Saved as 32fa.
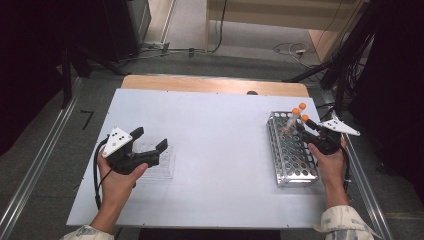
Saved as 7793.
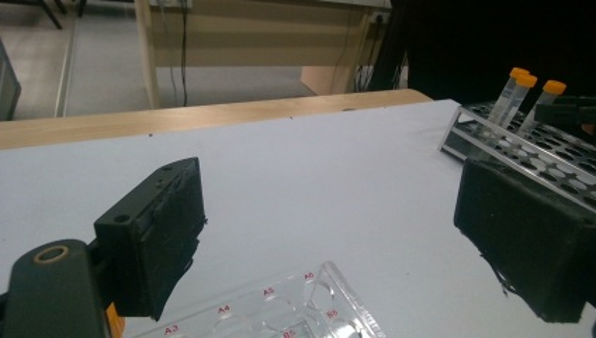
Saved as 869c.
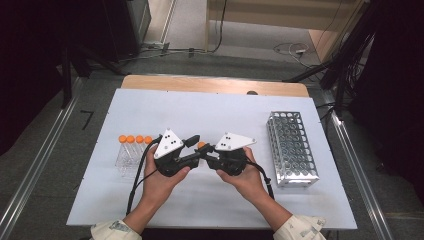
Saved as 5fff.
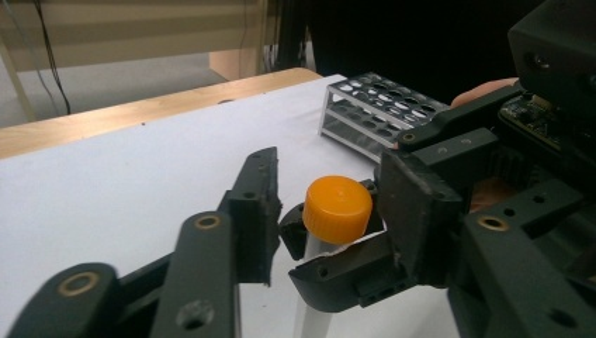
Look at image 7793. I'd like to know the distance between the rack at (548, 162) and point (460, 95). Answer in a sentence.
A straight line from the rack at (548, 162) to point (460, 95) would be 104 cm long.
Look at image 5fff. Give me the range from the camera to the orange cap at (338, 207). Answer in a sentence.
The z-distance from the camera to the orange cap at (338, 207) is 9 cm.
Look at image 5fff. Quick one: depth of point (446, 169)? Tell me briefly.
The camera depth at point (446, 169) is 12 cm.
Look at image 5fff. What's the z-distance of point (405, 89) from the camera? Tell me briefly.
In camera coordinates, point (405, 89) has a depth of 41 cm.
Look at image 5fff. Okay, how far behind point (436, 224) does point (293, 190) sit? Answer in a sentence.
Point (293, 190) sits deeper in the scene than point (436, 224), by 26 cm.
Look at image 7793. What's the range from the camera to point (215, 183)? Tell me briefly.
The range from the camera to point (215, 183) is 33 cm.
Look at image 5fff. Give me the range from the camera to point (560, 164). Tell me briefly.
The camera depth at point (560, 164) is 10 cm.
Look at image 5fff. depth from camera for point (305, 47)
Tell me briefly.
Along the camera's viewing axis, point (305, 47) is 153 cm out.
